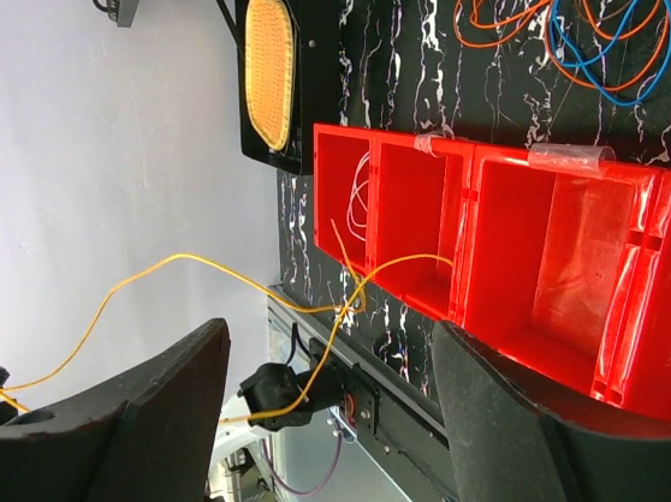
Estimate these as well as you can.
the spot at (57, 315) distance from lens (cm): 80
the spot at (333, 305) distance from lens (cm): 72
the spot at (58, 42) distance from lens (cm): 69
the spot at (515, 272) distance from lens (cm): 37
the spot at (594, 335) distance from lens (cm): 34
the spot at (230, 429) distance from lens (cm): 63
